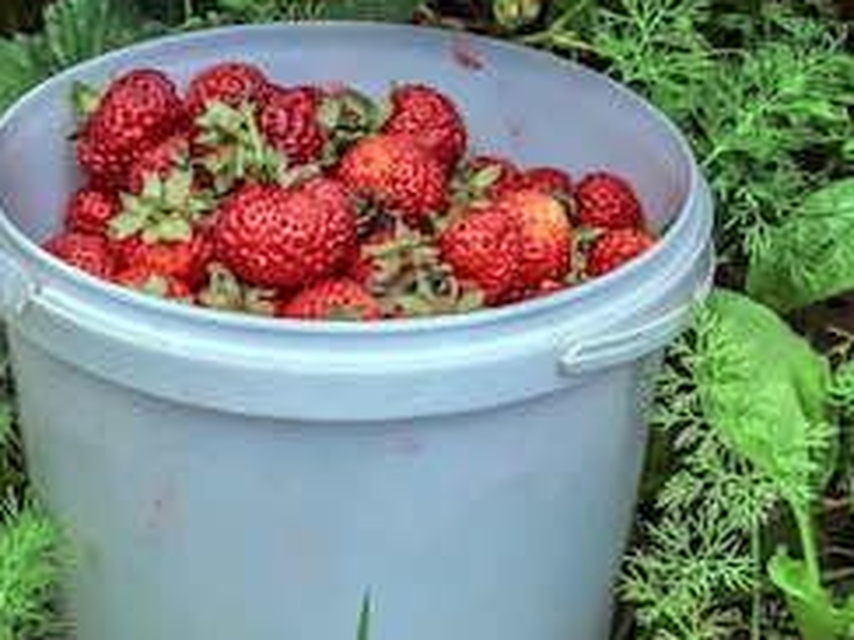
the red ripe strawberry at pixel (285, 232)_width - 30 mm
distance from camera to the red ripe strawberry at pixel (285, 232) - 934 mm
